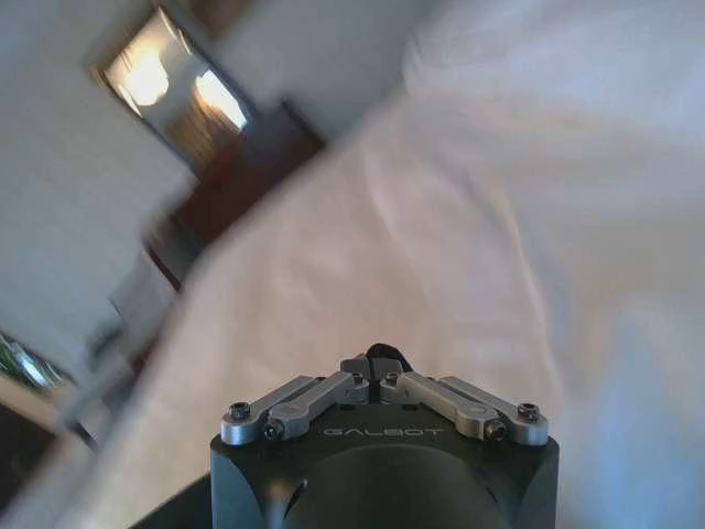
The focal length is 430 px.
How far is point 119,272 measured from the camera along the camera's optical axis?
12.089ft

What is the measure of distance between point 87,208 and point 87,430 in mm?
1979

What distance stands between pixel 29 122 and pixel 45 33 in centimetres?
64.1

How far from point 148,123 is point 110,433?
2.343 m

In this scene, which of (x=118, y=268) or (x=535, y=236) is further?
(x=118, y=268)

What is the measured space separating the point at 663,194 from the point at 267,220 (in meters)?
1.128

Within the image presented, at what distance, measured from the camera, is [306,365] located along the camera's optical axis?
0.545m

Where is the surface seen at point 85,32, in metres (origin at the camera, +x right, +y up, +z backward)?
(-1.798, 1.629, -2.943)

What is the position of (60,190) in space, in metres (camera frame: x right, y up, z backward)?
(-2.253, 0.621, -3.366)

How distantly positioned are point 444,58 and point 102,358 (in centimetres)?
354.8

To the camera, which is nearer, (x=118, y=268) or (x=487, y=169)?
(x=487, y=169)

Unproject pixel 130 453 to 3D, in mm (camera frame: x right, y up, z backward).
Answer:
(-382, -326, -758)

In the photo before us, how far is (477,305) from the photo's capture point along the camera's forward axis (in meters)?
0.411

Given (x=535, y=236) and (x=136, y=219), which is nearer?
(x=535, y=236)

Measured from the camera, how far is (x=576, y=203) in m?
0.415

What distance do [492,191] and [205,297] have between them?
0.914 metres

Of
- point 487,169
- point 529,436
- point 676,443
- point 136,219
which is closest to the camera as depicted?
point 529,436

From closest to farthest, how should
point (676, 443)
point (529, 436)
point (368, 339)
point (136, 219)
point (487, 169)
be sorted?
point (529, 436) < point (676, 443) < point (368, 339) < point (487, 169) < point (136, 219)

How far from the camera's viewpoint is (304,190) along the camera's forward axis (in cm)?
130.2

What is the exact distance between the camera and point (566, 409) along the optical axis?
0.898 ft

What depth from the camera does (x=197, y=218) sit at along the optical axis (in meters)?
3.077

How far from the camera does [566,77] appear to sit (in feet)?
1.621

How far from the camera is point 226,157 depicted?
2.920 metres
